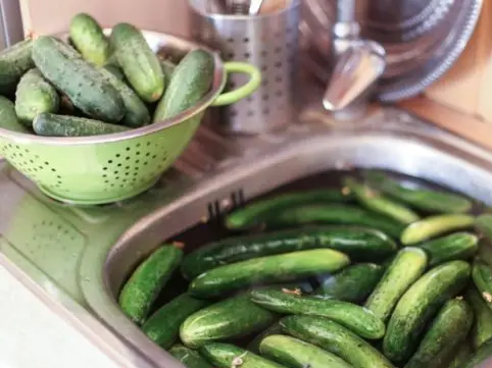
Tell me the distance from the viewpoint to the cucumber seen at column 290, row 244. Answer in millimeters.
about 1063 millimeters

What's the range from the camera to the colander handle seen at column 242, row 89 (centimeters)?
about 106.0 centimeters

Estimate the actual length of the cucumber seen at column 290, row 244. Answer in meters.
about 0.170 meters

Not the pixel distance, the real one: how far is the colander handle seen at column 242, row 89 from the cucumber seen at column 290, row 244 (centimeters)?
about 13.3 centimeters

